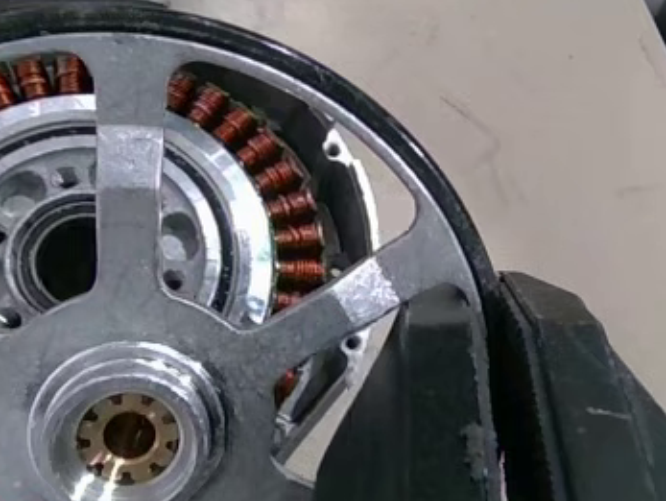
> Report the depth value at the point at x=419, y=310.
7.7 cm
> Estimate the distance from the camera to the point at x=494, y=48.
17.8 cm
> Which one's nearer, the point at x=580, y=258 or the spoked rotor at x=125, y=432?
the spoked rotor at x=125, y=432
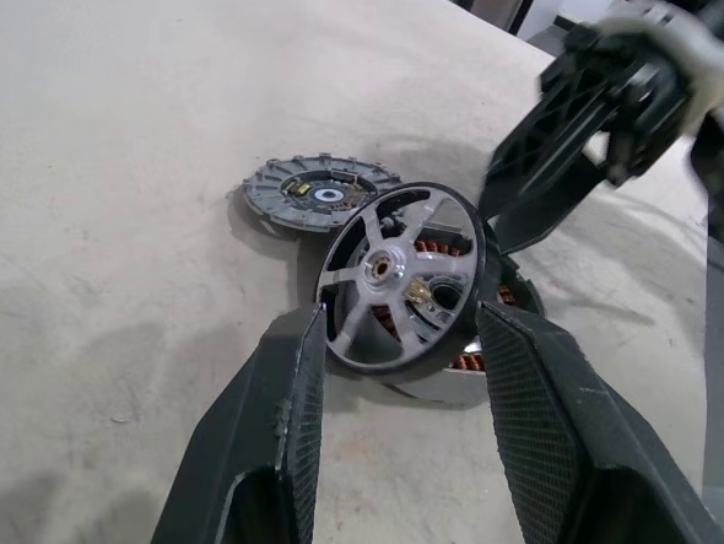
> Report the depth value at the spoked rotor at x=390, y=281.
18.3 cm
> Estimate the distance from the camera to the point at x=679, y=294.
32.9 cm
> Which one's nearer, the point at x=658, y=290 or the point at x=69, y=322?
the point at x=69, y=322
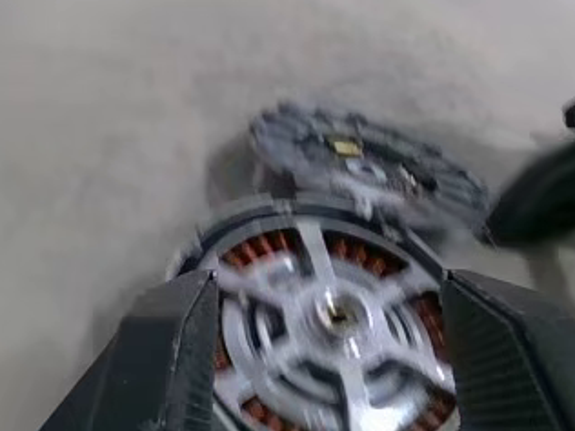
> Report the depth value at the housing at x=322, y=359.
18.0 cm
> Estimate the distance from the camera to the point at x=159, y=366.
7.3 cm
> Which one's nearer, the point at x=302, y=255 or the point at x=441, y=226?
the point at x=302, y=255
